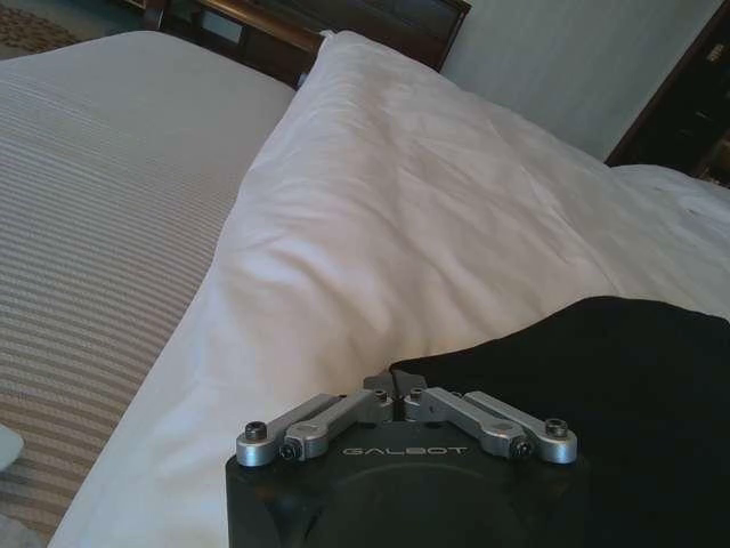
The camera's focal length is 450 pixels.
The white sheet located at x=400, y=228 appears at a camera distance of 0.35m.
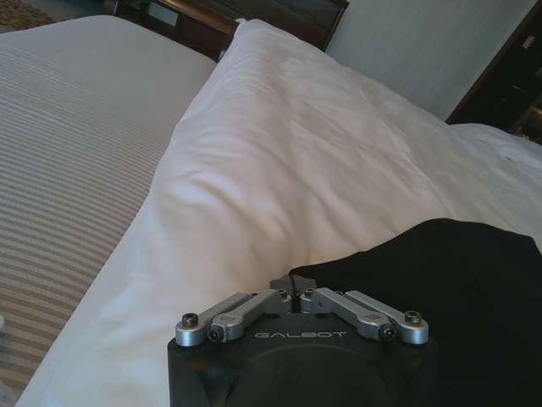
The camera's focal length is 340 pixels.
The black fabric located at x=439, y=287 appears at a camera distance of 0.28m.
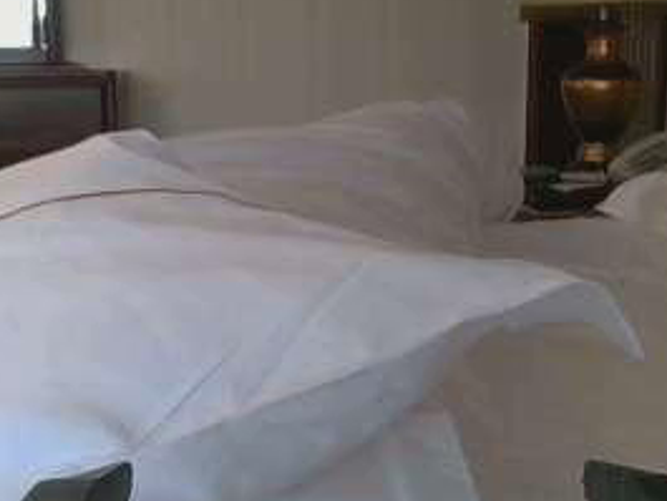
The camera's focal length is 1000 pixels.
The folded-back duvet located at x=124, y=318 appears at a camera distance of 0.37m.
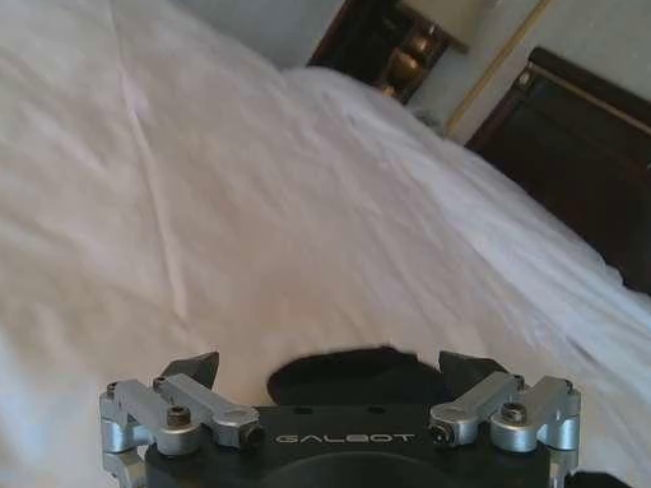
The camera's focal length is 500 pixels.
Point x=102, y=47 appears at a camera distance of 0.67m.
